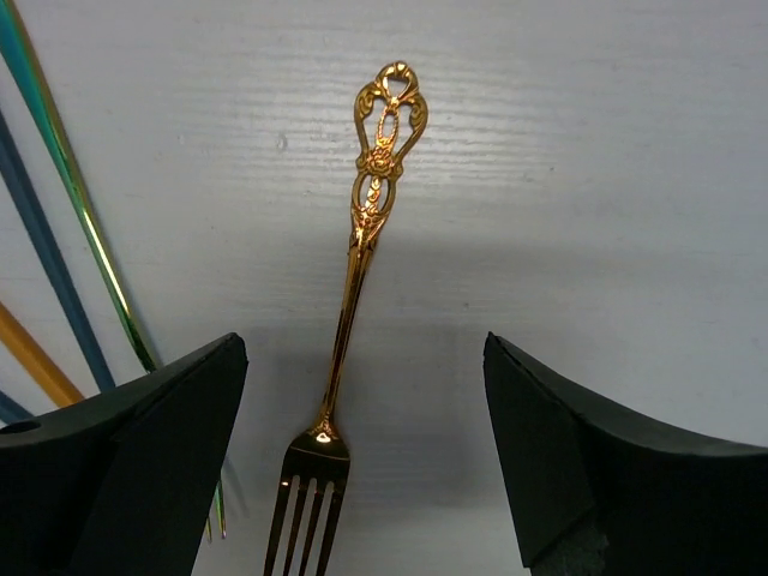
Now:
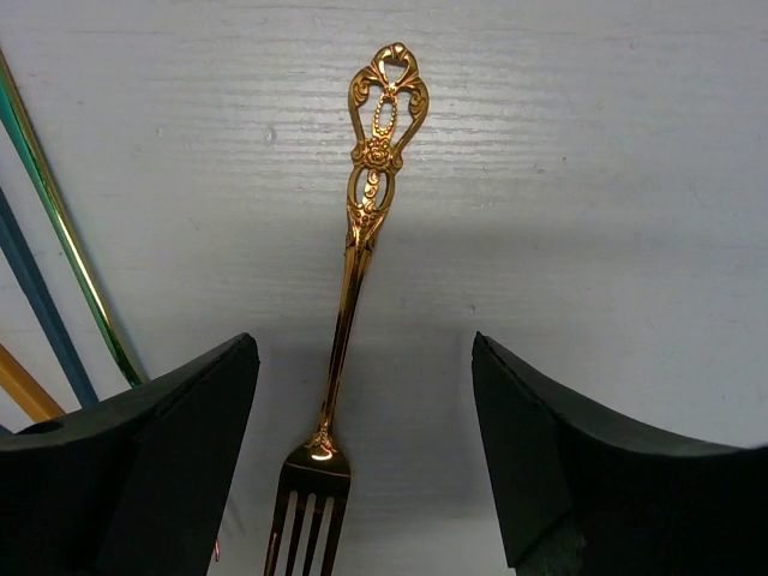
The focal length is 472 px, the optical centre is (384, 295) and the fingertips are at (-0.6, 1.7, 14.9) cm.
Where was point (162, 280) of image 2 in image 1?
[179, 274]
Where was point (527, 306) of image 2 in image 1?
[517, 305]
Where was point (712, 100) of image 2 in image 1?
[689, 118]
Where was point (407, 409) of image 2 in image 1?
[404, 400]
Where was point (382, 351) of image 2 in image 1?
[382, 345]
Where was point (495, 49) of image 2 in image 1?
[489, 68]
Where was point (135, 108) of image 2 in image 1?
[158, 116]
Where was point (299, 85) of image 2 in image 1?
[309, 98]
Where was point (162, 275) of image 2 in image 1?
[179, 270]
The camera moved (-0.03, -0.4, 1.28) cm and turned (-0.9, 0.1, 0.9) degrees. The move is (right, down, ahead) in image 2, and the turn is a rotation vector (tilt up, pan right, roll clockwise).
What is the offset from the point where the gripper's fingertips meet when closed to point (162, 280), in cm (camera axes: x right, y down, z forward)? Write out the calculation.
Same point in image 1: (179, 274)
Lens distortion: small
Corrected for the turn = (179, 274) rotated by (0.9, -0.1, -0.9) degrees = (177, 270)
Disparity in x = 177 - 162 = 15 px
Pixels from centre = 177 - 384 = -207 px
Depth = (focal length * move right - pixels from centre * move ahead) / disparity = (472 * (-0.03) - (-207) * 1.28) / 15 = (-14.16 - (-264.96)) / 15 = 250.8 / 15 = 16.7 cm
Right of the camera = (x - centre x) * depth / focal length = (162 - 384) * 16.7 / 472 = -7.9 cm
Down from the camera = (y - centre y) * depth / focal length = (280 - 295) * 16.7 / 472 = -0.5 cm
From the fingertips = (right, down, depth) - fingertips = (-7.9, -0.5, 16.7) - (-0.6, 1.7, 14.9) = (-7.3, -2.2, 1.8) cm
Would the fingertips close on that exact spot? no
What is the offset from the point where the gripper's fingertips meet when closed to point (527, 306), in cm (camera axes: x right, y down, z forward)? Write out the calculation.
Same point in image 1: (517, 305)
Lens distortion: small
Corrected for the turn = (517, 305) rotated by (0.9, -0.1, -0.9) degrees = (516, 295)
Disparity in x = 516 - 527 = -11 px
Pixels from centre = 516 - 384 = 132 px
Depth = (focal length * move right - pixels from centre * move ahead) / disparity = (472 * (-0.03) - 132 * 1.28) / (-11) = (-14.16 - 168.96) / (-11) = -183.12 / (-11) = 16.6 cm
Right of the camera = (x - centre x) * depth / focal length = (527 - 384) * 16.6 / 472 = 5.0 cm
Down from the camera = (y - centre y) * depth / focal length = (306 - 295) * 16.6 / 472 = 0.4 cm
From the fingertips = (right, down, depth) - fingertips = (5.0, 0.4, 16.6) - (-0.6, 1.7, 14.9) = (5.6, -1.3, 1.7) cm
Would the fingertips close on that exact spot? no
